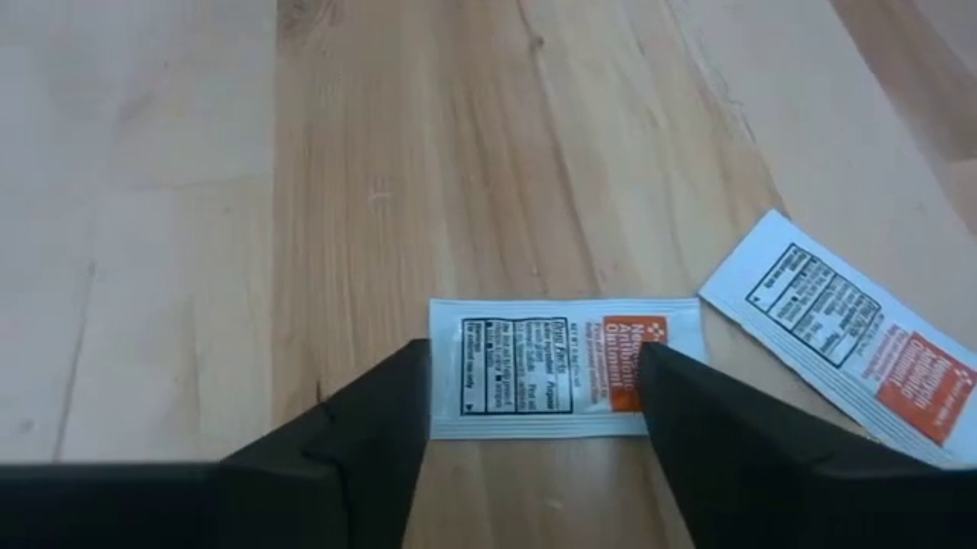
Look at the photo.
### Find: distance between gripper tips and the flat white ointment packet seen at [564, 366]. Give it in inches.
0.3

